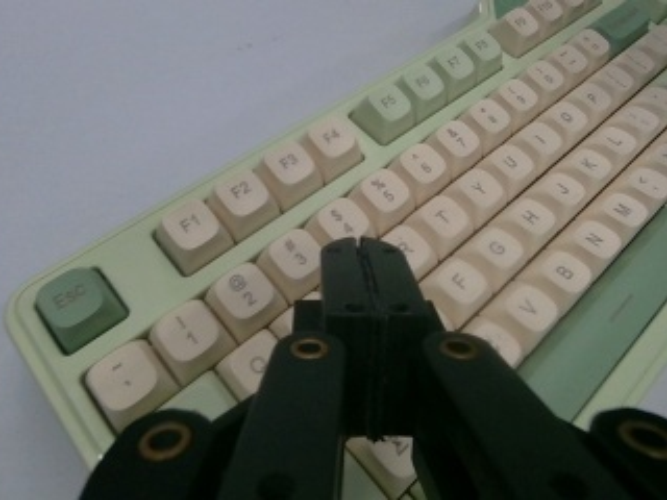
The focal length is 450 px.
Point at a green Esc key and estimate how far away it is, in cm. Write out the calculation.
Position in the image: (78, 305)
Opposite edges: (59, 277), (97, 334)
Apparent span = sqrt((97 - 59)^2 + (334 - 277)^2) = 69 px
Real span ≈ 1.9 cm
Depth = focal length * real span / apparent span = 450 * 1.9 / 69 = 12.4 cm
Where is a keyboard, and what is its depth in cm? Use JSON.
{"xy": [538, 157], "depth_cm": 16.7}
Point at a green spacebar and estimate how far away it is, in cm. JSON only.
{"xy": [576, 357], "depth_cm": 12.8}
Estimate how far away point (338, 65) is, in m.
0.24
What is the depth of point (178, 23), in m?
0.25
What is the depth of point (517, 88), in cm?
17.9
